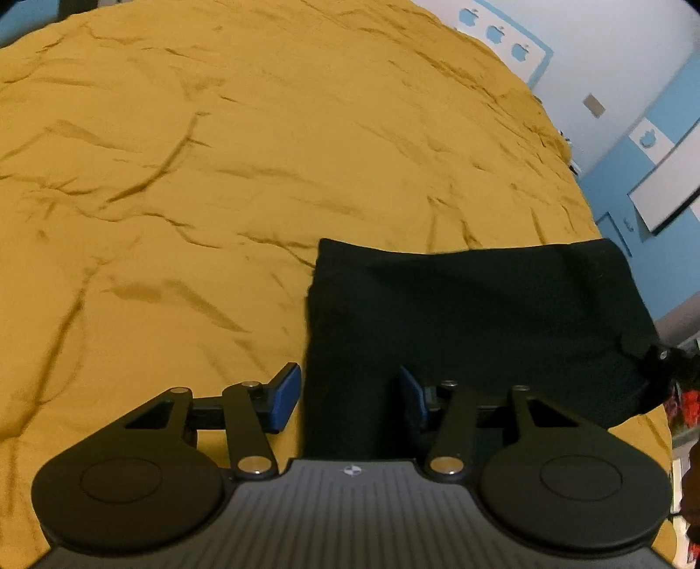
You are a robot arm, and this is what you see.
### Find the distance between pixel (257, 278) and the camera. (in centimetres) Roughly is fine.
Around 22 centimetres

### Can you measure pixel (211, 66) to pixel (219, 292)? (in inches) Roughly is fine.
Around 16 inches

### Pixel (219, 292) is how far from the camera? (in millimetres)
Around 197 millimetres

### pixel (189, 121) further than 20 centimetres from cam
Yes

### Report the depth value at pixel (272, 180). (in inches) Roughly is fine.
Around 11 inches

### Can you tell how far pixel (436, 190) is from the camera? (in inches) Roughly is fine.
Around 16 inches

